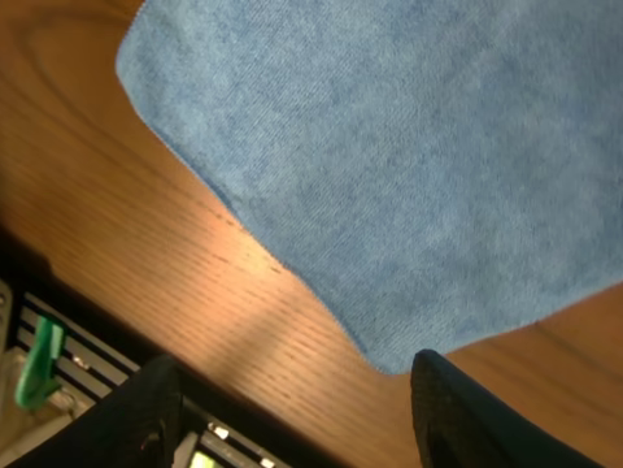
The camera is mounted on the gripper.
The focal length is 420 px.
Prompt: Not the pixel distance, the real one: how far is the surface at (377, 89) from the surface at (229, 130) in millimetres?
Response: Straight line: 89 mm.

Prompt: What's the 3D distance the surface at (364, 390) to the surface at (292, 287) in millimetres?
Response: It's about 75 mm.

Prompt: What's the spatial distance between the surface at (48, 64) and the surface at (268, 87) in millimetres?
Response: Somewhere around 166 mm.

